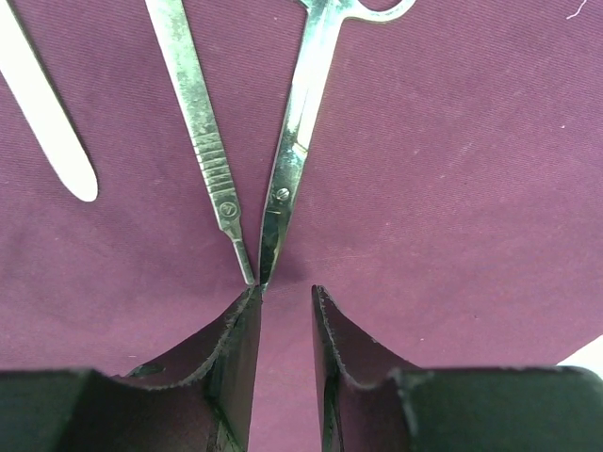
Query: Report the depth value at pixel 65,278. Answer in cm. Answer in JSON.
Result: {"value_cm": 13.9}
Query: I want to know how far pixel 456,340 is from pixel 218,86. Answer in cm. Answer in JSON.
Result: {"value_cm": 18.1}
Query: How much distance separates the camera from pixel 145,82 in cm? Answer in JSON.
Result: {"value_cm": 10.9}
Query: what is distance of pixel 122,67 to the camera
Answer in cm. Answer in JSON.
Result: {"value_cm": 10.6}
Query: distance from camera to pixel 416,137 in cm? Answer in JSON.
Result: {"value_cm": 13.5}
